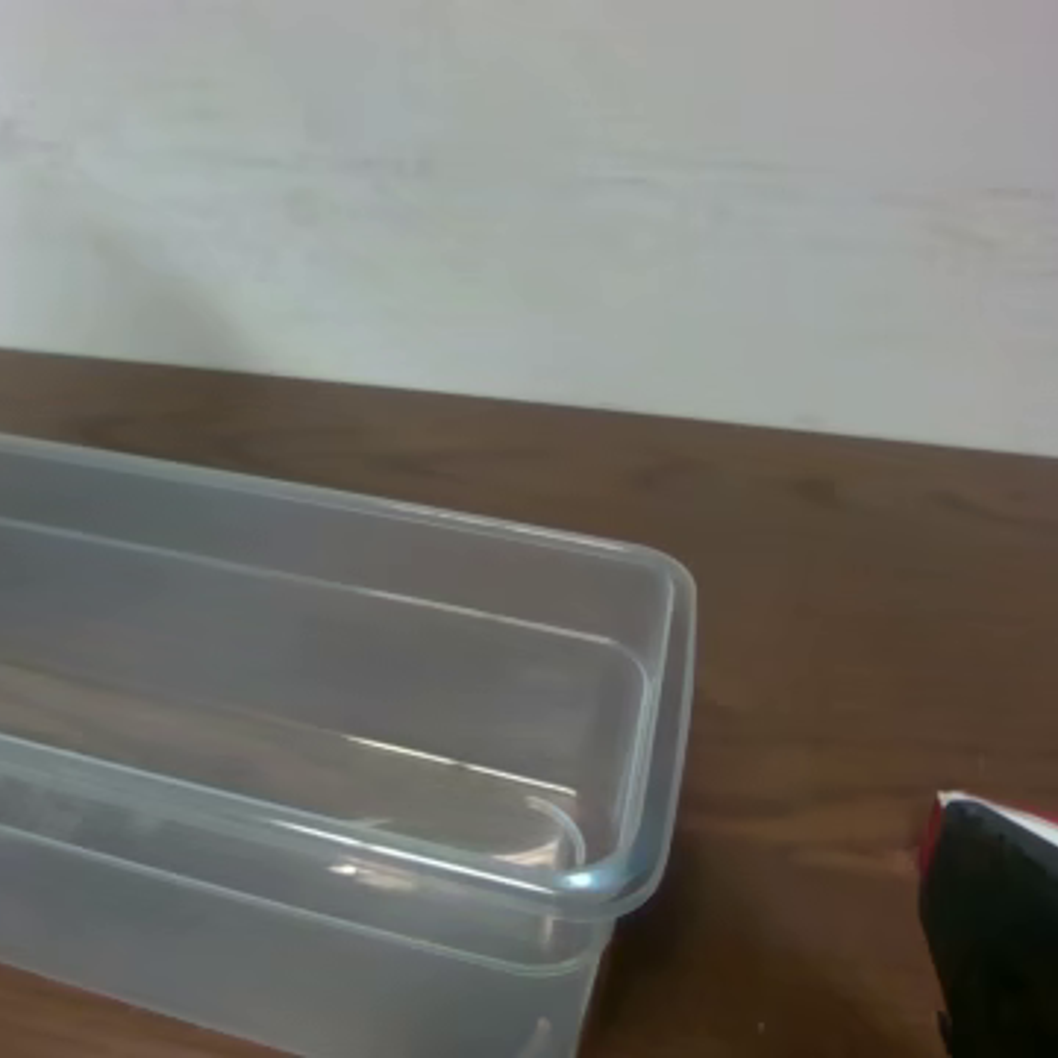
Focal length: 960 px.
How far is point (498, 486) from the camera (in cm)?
52.2
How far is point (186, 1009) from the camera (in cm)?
25.2
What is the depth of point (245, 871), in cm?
20.3
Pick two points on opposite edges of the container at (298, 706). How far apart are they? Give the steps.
Actual span ≈ 15.7 cm
Opposite edges: (46, 973), (135, 460)
Apparent span = √((135 − 46)² + (973 − 460)²) = 521 px
